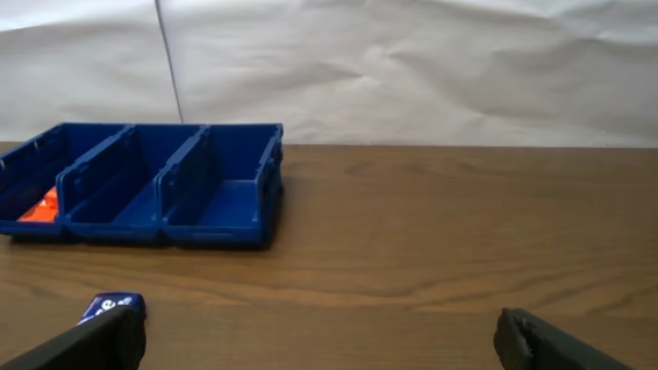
So how much further back is the point at (184, 367) than the point at (102, 325), then in cm? Answer in a sentence.
=> From the viewpoint, the point at (184, 367) is farther than the point at (102, 325) by approximately 19 centimeters.
Work out how far the point at (638, 350) is from the camera's viewpoint. (Unit: cm) Tell me briefly.
=> The point at (638, 350) sits 28 centimeters from the camera.
How far is the point at (451, 34) from me, looking through this camera in cm? Tell me briefly.
=> The point at (451, 34) sits 52 centimeters from the camera.
Give me the depth of the point at (401, 84). (Unit: cm) Answer in a sentence.
=> Seen from the camera, the point at (401, 84) lies at a depth of 55 centimeters.
